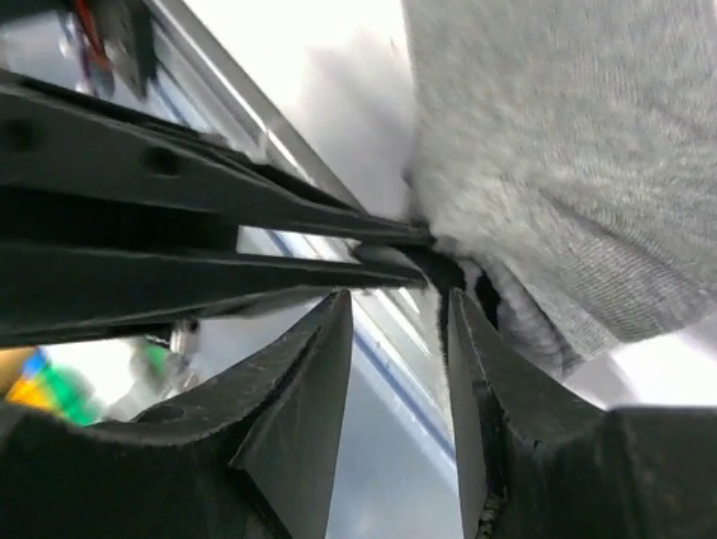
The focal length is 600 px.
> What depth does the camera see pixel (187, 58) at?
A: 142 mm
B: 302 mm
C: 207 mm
B
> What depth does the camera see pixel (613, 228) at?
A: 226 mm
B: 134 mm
B
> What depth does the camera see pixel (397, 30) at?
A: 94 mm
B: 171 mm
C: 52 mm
B
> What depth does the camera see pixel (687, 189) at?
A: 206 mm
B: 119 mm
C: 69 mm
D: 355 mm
B
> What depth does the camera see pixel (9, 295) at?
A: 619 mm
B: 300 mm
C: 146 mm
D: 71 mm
C
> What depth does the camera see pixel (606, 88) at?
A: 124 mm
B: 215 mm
A
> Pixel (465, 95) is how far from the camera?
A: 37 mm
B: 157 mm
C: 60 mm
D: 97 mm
B
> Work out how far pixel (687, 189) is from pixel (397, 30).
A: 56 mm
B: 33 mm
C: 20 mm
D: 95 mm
D
